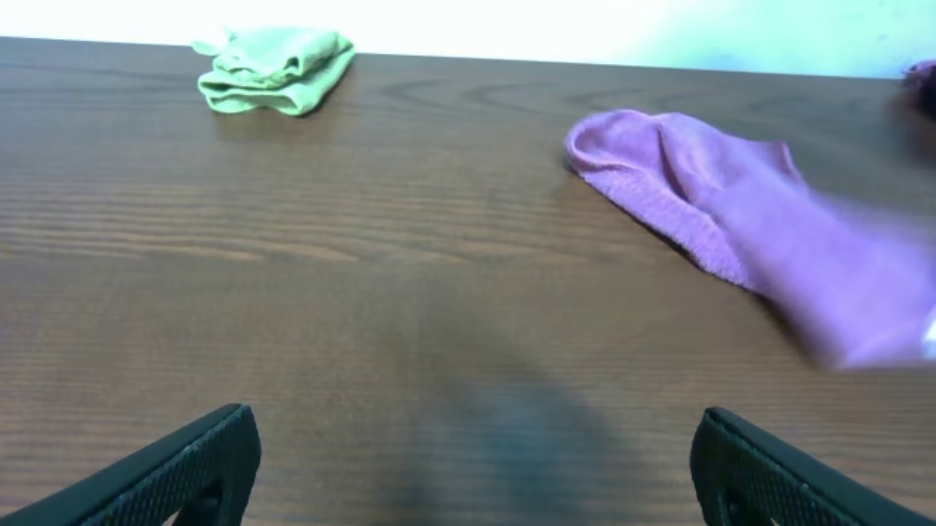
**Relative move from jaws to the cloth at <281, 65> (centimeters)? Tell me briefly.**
I'd say 17.3 cm to the left, 4.6 cm up and 39.4 cm forward.

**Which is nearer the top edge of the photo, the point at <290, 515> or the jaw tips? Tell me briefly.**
The jaw tips are nearer the top of the photo than the point at <290, 515>.

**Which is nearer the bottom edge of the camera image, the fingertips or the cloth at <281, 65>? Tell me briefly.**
The fingertips are nearer the bottom of the camera image than the cloth at <281, 65>.

